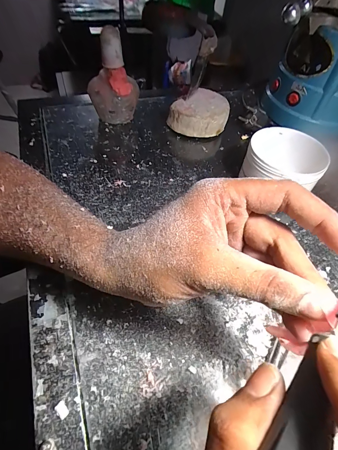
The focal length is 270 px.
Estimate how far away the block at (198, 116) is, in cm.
42.3
